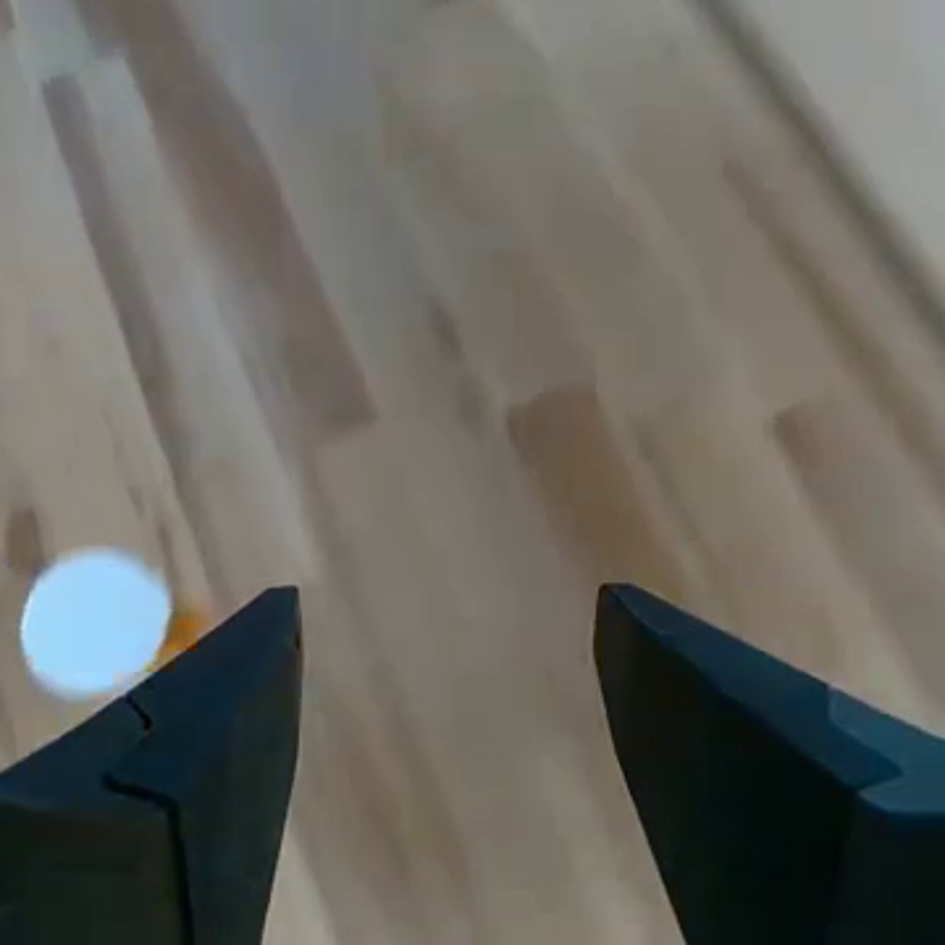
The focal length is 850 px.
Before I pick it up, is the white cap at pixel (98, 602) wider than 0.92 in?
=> yes
